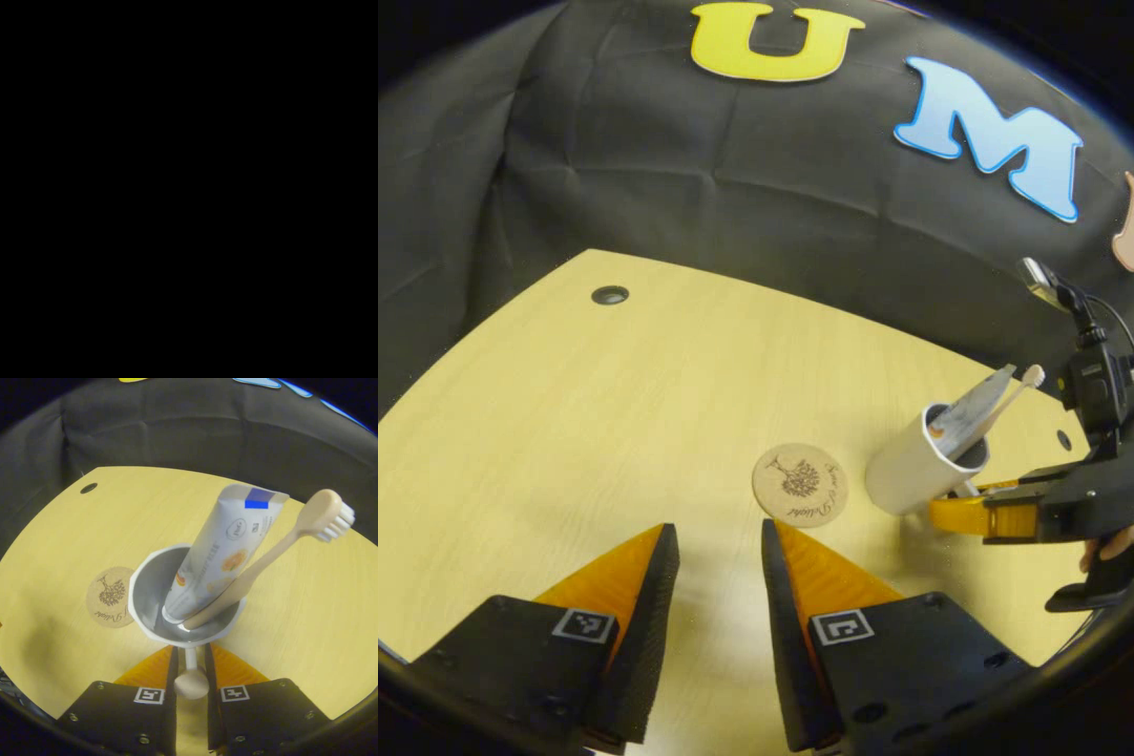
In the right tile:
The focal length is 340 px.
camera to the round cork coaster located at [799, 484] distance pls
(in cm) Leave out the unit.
34.0

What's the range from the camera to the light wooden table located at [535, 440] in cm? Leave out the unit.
30.2

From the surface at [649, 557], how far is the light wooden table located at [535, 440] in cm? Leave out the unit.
27.5

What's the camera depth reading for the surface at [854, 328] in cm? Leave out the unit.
58.9

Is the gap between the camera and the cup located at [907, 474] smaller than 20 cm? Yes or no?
No

